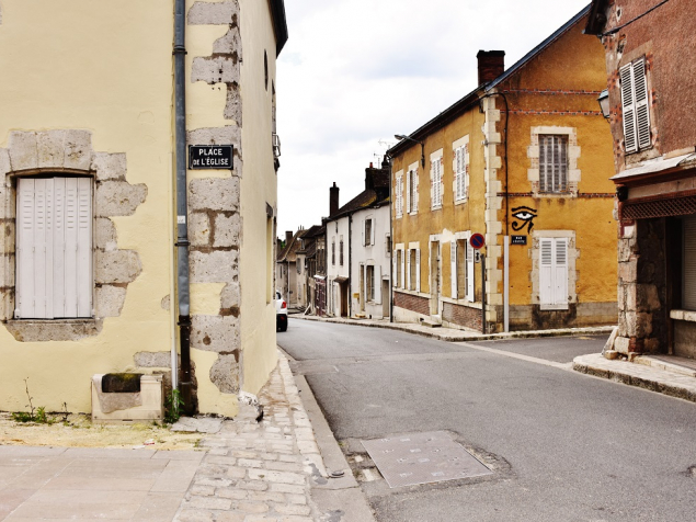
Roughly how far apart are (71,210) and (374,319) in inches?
956

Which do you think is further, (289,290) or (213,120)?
(289,290)

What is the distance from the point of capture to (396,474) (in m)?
4.91

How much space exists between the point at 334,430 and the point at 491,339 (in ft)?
32.7

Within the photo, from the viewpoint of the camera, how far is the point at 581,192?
54.3ft

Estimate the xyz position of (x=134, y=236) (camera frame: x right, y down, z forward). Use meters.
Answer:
(-1.93, -0.22, 5.66)

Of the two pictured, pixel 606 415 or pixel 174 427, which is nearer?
pixel 174 427

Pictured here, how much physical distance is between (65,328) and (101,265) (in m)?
0.64

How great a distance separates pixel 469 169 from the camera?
685 inches

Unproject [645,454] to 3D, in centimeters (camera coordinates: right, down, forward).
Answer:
(253, 165, 526)

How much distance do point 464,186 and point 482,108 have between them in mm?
2406

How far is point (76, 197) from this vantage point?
5.74m

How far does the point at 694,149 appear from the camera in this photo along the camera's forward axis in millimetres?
8715

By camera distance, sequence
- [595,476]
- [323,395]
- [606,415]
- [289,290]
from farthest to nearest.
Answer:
1. [289,290]
2. [323,395]
3. [606,415]
4. [595,476]

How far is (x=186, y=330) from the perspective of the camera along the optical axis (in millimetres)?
5645

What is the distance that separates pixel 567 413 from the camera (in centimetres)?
675

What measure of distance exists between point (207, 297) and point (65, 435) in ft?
5.26

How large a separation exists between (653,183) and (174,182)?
7288mm

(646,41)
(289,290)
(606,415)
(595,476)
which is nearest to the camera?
(595,476)

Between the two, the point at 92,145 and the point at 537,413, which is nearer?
the point at 92,145

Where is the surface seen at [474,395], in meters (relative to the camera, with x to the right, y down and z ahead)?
(1.59, 1.70, 7.84)

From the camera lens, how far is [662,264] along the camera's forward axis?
33.0ft

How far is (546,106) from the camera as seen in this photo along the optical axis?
645 inches
